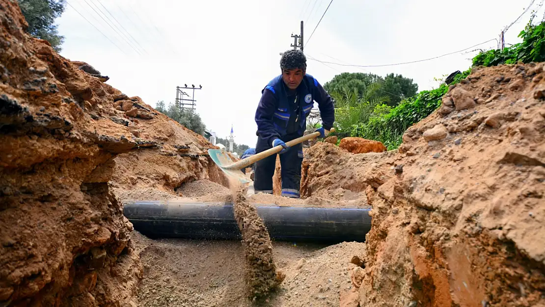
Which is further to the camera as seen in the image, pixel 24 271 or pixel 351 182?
pixel 351 182

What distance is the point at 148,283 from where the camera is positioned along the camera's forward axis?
207 centimetres

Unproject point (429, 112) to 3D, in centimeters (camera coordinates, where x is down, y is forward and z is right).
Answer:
(-88, 627, 339)

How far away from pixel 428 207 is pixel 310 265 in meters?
1.44

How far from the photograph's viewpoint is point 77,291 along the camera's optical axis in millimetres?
1433

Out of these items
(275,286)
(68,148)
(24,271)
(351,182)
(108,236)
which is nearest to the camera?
(24,271)

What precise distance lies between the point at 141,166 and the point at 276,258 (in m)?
3.34

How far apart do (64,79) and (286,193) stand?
3481 mm

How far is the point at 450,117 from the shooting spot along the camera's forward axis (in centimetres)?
123

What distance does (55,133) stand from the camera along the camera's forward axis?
129 centimetres

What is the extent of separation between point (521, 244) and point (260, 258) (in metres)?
1.59

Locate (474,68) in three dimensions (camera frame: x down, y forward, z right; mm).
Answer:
(-415, 1413, 981)

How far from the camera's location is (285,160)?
4699 millimetres

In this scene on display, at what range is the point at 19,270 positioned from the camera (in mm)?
1072

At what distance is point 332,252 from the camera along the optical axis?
96.9 inches

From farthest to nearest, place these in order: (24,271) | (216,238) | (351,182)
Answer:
1. (351,182)
2. (216,238)
3. (24,271)

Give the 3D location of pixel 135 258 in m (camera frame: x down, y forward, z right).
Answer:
(0.76, 2.12, -1.00)

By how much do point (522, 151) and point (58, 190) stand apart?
180 centimetres

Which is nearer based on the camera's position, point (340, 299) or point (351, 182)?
point (340, 299)

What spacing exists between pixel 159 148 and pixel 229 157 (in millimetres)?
2133

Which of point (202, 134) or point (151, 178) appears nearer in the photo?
point (151, 178)

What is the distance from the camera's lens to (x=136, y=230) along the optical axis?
8.88 ft

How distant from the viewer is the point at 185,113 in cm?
2078
